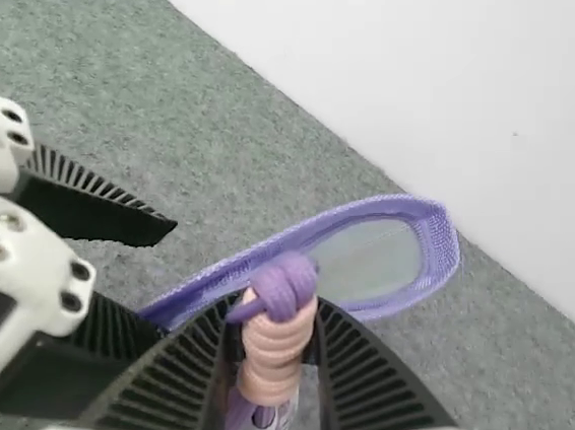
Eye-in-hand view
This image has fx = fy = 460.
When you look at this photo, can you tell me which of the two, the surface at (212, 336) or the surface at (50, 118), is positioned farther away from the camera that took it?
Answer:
The surface at (50, 118)
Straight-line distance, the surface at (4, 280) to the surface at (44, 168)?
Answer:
53 mm
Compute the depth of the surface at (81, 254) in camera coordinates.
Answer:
335 mm
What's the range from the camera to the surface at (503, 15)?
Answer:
379 mm
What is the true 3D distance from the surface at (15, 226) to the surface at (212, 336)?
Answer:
56 mm
